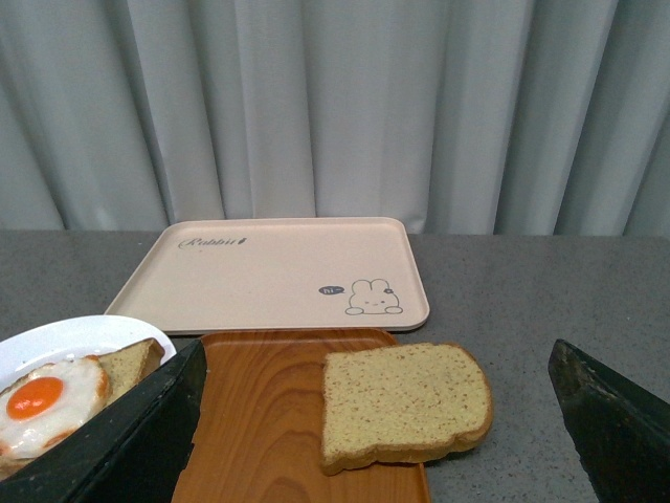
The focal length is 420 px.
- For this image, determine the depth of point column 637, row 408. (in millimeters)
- 74 millimeters.
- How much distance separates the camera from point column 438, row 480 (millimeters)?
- 319 millimeters.
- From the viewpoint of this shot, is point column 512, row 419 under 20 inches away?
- Yes.
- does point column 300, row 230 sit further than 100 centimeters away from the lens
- No.
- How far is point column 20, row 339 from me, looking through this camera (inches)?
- 16.6 inches.
